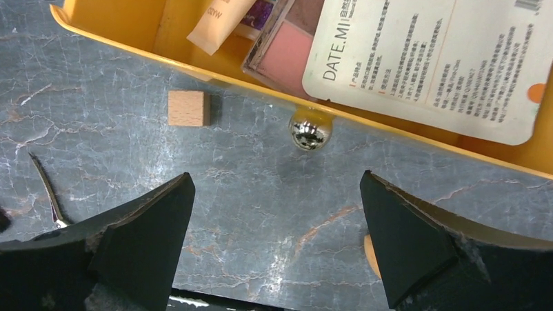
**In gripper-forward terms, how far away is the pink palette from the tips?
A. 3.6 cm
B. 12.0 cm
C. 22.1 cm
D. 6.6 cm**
D.

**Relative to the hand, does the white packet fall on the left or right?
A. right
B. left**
A.

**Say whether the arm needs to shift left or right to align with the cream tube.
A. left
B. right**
A.

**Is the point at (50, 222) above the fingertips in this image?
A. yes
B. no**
B.

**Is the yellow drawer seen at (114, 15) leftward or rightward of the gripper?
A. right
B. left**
B.

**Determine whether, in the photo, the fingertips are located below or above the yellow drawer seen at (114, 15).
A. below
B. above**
A.

